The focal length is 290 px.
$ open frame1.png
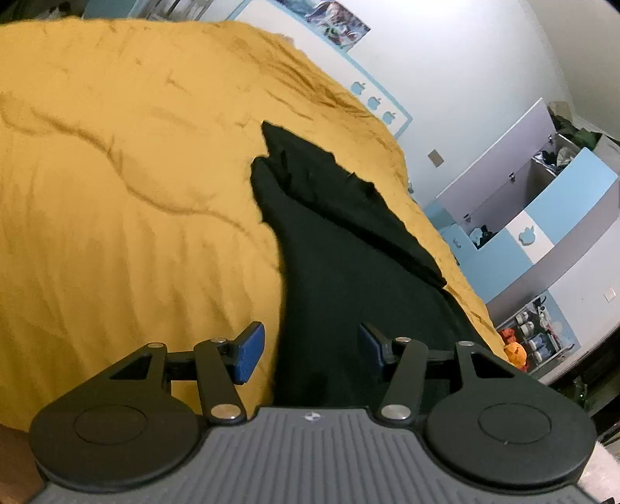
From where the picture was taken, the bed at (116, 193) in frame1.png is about 0.13 metres away.
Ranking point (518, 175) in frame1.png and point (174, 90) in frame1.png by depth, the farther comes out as point (518, 175) in frame1.png.
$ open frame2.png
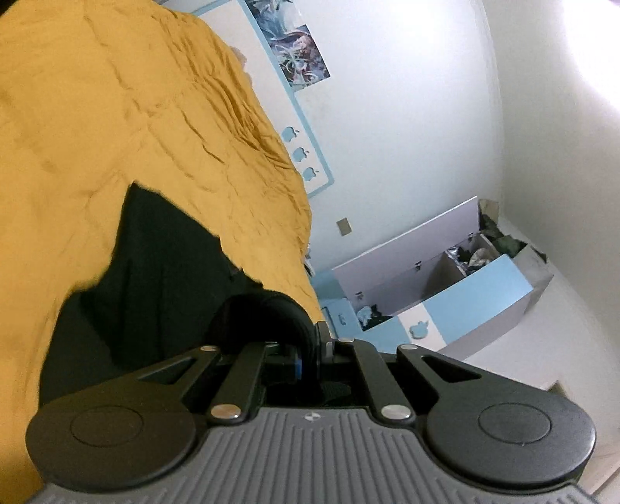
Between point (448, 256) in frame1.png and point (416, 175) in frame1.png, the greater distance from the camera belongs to point (416, 175) in frame1.png.
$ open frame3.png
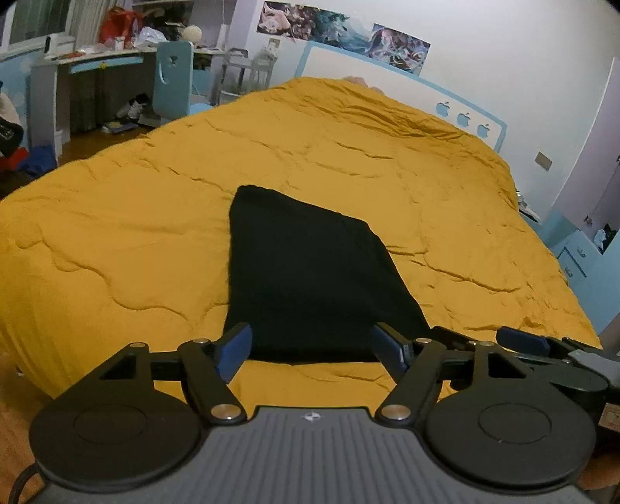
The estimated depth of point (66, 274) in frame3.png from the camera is 0.24 metres.
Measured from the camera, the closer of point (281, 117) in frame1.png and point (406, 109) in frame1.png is point (281, 117) in frame1.png.
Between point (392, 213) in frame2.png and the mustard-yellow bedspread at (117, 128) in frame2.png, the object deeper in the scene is point (392, 213) in frame2.png.
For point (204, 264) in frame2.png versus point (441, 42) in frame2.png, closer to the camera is point (204, 264) in frame2.png.
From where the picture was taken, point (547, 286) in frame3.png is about 0.68 metres away.
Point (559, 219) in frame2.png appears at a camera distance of 1.81 metres.
